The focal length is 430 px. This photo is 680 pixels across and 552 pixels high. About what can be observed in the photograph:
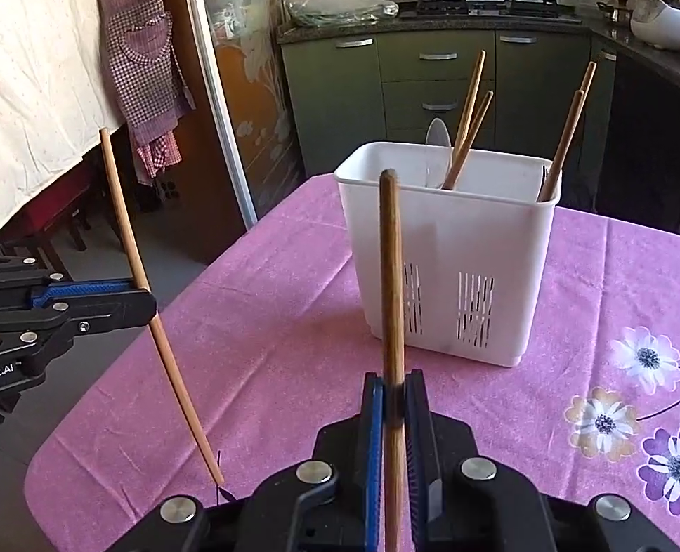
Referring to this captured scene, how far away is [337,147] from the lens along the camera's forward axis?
6.197ft

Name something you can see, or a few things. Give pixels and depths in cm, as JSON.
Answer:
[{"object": "darker chopstick", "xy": [391, 326], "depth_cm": 12.3}]

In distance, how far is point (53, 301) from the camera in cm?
16.2

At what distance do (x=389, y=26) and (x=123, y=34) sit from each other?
98.2 centimetres

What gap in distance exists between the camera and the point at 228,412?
1.099ft

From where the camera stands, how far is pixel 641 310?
334mm

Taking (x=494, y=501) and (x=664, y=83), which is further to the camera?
(x=664, y=83)

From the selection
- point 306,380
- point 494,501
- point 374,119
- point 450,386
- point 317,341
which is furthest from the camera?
point 374,119

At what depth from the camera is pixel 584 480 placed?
0.770ft

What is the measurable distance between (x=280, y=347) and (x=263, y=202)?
1.30 metres

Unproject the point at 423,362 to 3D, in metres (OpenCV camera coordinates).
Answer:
(0.068, 0.071, 0.343)

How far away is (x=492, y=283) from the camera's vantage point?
270 mm

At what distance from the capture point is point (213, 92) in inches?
47.26

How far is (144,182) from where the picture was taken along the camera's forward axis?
136.7cm

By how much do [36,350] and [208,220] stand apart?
5.009ft

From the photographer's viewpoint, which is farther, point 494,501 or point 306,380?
point 306,380

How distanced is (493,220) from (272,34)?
1693 mm

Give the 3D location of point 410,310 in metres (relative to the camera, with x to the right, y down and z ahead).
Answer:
(0.053, 0.026, 0.325)
